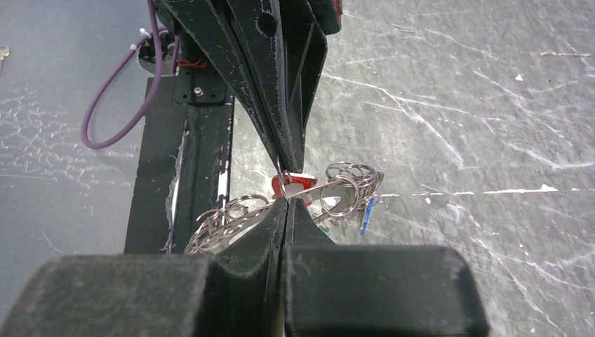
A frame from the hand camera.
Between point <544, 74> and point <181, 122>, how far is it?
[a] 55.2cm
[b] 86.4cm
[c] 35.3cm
[a] 55.2cm

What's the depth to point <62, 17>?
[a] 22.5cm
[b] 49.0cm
[b] 49.0cm

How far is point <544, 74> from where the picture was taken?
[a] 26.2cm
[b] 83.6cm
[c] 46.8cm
[c] 46.8cm

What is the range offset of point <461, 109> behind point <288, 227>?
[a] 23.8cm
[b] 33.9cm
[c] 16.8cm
[b] 33.9cm

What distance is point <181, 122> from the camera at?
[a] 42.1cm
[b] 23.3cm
[a] 42.1cm

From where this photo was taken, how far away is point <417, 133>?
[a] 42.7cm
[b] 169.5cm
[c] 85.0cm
[a] 42.7cm

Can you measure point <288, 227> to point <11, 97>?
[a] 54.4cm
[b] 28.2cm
[a] 54.4cm

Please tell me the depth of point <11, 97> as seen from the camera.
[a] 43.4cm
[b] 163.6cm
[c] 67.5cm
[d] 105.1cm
[a] 43.4cm

